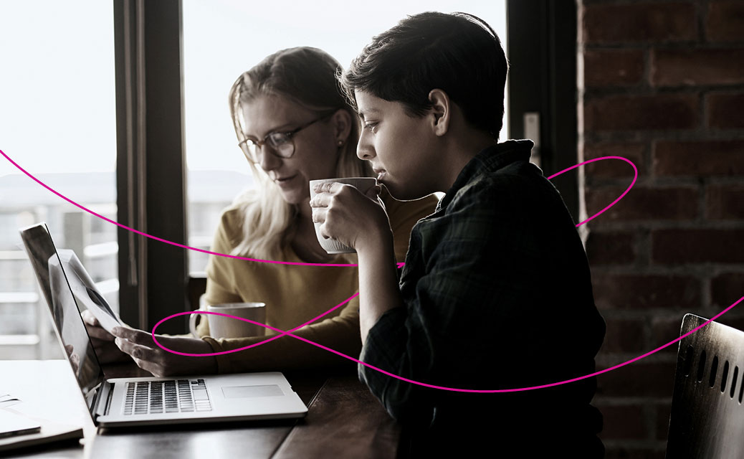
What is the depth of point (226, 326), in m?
1.16
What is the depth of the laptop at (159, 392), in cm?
89.2
